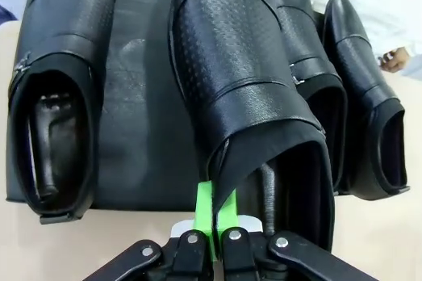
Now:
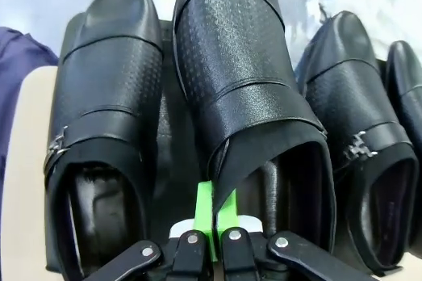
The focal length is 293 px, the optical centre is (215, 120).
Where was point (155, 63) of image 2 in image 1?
[107, 2]
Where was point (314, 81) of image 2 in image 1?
hidden
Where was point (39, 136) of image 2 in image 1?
[4, 83]
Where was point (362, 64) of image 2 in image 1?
[297, 11]
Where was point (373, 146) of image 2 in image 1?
[301, 76]
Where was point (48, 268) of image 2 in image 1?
[8, 199]
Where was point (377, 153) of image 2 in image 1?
[304, 81]
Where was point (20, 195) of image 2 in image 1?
out of view
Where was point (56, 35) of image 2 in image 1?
[18, 6]
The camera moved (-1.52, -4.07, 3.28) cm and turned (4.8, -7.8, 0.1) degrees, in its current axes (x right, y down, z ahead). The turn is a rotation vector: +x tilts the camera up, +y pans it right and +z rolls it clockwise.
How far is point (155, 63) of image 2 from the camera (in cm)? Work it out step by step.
In image 1: (107, 2)
Lens distortion: too large to triangulate
Estimated depth ~ 22.8 cm
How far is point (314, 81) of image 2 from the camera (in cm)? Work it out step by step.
In image 1: hidden, so can't triangulate
Estimated depth ~ 27.7 cm
